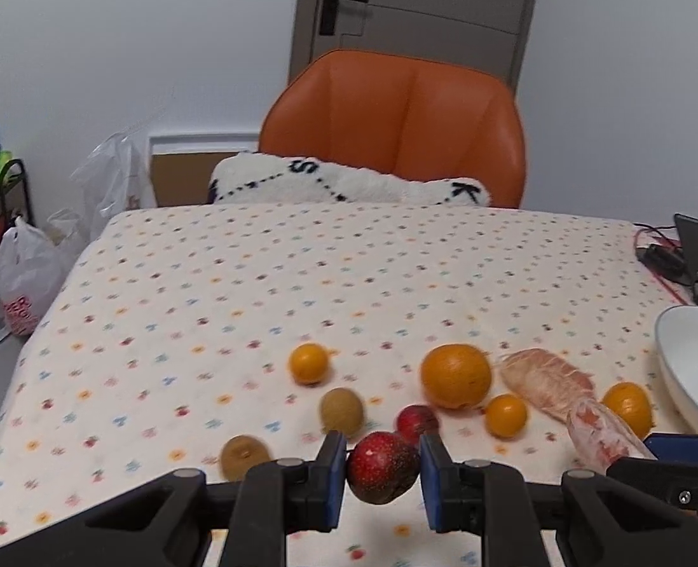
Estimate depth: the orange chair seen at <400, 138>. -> About 864 mm from the camera.
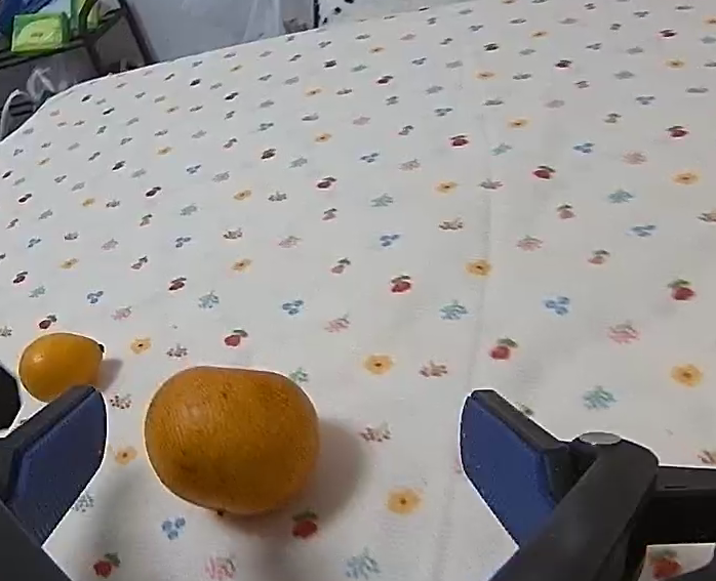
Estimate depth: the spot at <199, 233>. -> About 307 mm from the camera.
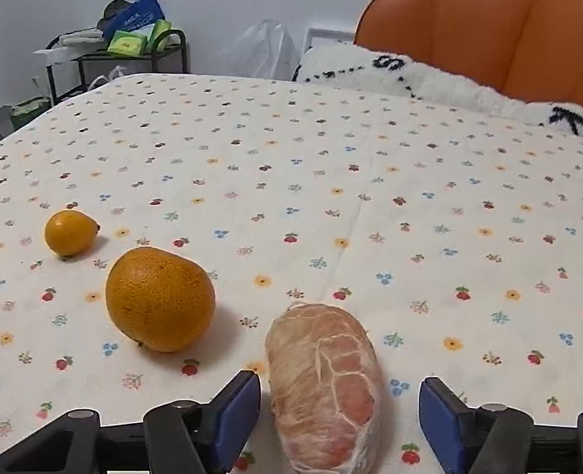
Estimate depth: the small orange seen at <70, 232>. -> About 225 mm from the camera.
